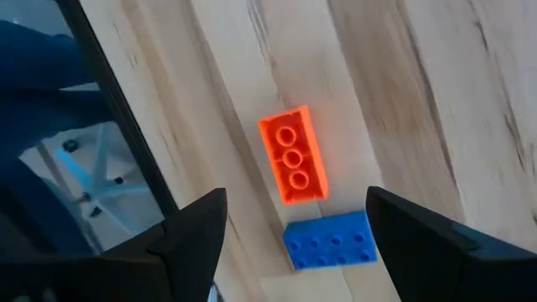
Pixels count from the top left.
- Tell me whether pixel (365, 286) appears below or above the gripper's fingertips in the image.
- below
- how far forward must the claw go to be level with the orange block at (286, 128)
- 8.0 centimeters
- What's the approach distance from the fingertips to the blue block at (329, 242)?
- 6.9 centimeters
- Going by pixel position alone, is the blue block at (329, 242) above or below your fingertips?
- below
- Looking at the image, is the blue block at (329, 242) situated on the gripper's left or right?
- right
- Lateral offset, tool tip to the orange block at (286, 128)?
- left 0.2 centimeters
